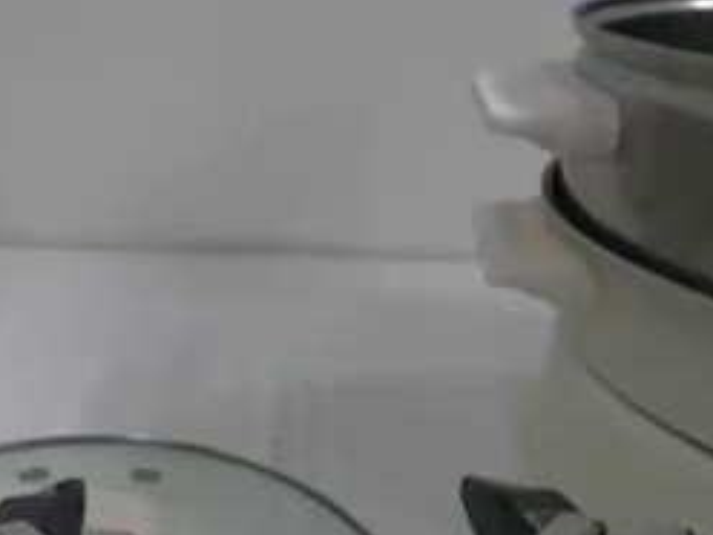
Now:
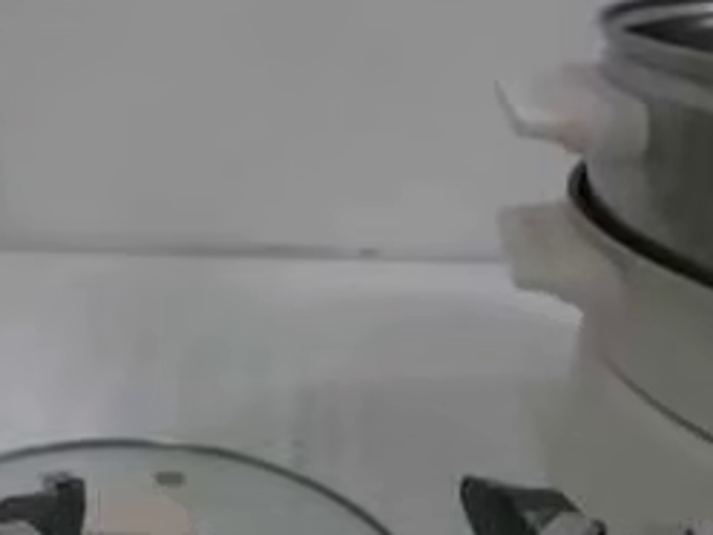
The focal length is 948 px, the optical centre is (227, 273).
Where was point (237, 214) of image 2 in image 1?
[219, 211]
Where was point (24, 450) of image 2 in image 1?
[1, 446]
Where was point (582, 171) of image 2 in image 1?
[556, 168]
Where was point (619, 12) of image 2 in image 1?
[593, 10]
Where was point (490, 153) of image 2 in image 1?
[471, 152]
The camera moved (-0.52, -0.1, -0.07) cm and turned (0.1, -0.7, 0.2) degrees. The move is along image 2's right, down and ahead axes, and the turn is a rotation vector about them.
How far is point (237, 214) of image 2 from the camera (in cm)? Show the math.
Same point in image 1: (219, 211)
Lens distortion: small
Corrected for the turn = (219, 211) rotated by (-0.1, 0.7, -0.2) degrees = (230, 213)
Parallax in x = 230 - 237 = -7 px, too small to triangulate
Depth by eye ≈ 72.8 cm
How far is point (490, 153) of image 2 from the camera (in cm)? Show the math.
Same point in image 1: (471, 152)
Lens distortion: small
Corrected for the turn = (471, 152) rotated by (-0.1, 0.7, -0.2) degrees = (483, 152)
Parallax in x = 483 - 490 = -7 px, too small to triangulate
Depth by eye ≈ 69.1 cm
